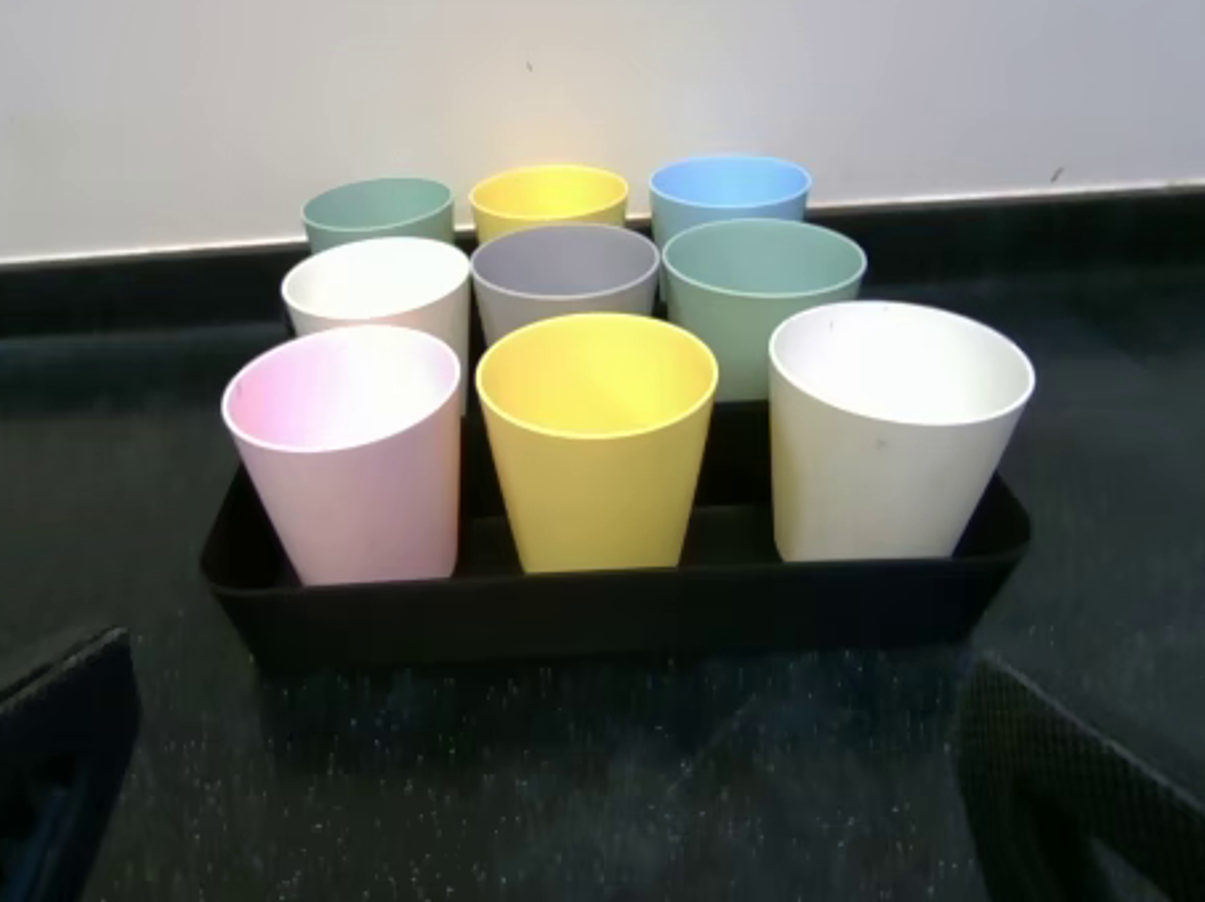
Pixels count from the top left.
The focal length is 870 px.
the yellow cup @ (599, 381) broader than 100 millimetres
no
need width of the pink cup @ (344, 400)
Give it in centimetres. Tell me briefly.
Edge to edge, the pink cup @ (344, 400) spans 6.6 centimetres.
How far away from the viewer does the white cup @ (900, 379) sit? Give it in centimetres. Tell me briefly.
The white cup @ (900, 379) lies at roughly 28.6 centimetres from the camera.
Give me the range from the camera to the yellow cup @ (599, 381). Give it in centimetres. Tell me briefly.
The yellow cup @ (599, 381) sits 29.9 centimetres from the camera.
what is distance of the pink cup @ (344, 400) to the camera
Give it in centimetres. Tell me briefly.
Looking through the camera, the pink cup @ (344, 400) is about 30.7 centimetres away.
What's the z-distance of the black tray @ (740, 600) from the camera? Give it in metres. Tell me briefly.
Measured from the camera, the black tray @ (740, 600) is 0.266 metres away.
